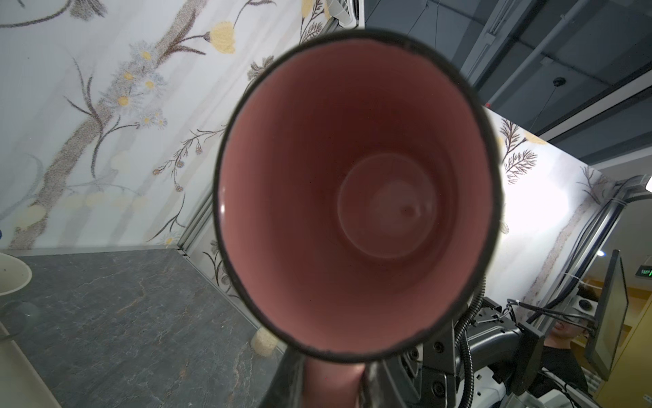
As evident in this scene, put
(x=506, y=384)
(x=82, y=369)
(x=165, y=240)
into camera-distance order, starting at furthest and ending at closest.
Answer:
(x=165, y=240) → (x=506, y=384) → (x=82, y=369)

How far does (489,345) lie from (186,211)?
0.864 meters

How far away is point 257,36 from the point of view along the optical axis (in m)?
0.649

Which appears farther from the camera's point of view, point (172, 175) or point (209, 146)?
point (209, 146)

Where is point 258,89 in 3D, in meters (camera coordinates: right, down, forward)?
(-0.022, -0.030, 0.065)

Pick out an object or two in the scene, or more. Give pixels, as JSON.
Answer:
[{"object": "pink handle", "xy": [333, 383]}]

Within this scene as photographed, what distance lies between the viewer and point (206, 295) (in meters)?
0.640

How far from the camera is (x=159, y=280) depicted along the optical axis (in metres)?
0.575

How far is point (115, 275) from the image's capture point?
50.6 cm

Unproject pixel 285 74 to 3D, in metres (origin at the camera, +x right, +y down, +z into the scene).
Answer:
(-0.014, -0.035, 0.066)

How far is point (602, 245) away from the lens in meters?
0.663

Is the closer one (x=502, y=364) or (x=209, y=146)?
(x=502, y=364)

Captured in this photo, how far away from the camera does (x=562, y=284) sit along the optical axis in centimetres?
65.7

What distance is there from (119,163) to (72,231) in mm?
170

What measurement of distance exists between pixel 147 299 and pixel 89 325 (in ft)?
0.388

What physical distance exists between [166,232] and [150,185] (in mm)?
191

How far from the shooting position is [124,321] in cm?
43.3

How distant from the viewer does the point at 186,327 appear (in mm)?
508
